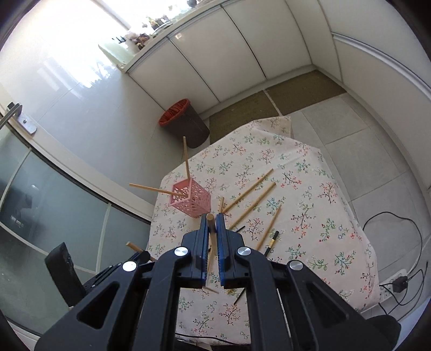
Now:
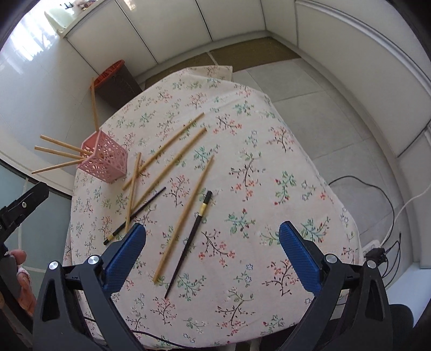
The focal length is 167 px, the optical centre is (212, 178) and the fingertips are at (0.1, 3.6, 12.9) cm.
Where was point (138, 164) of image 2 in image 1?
[221, 206]
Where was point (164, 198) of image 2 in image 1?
[243, 233]
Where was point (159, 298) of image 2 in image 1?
[229, 304]
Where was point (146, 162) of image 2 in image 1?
[228, 205]
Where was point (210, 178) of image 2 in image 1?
[278, 222]
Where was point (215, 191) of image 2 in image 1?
[281, 231]
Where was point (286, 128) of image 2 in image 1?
[332, 183]
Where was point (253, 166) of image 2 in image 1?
[308, 214]
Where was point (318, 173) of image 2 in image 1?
[353, 217]
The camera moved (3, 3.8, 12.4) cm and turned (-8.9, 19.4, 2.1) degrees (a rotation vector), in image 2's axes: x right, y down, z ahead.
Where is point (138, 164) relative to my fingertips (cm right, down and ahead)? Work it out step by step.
Match in image 1: (221, 206)
Lens distortion: too large to triangulate
Depth by eye ~ 32.5 cm
Right of the camera ~ -15.7 cm
Down from the camera ~ -2.9 cm
From the fingertips = (right, down, depth) - fingertips = (-15.7, -2.9, 32.5) - (0.1, 3.6, 12.9) = (-15.8, -6.5, 19.6) cm
Between the fingers? no
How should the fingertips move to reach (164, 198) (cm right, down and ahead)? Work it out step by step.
Match in image 1: (243, 233)
Lens distortion: too large to triangulate
Depth by eye ~ 28.8 cm
Right of the camera ~ -8.7 cm
Down from the camera ~ 3.5 cm
From the fingertips = (right, down, depth) - fingertips = (-8.7, 3.5, 28.8) - (0.1, 3.6, 12.9) = (-8.8, -0.1, 15.9) cm
Between the fingers? no
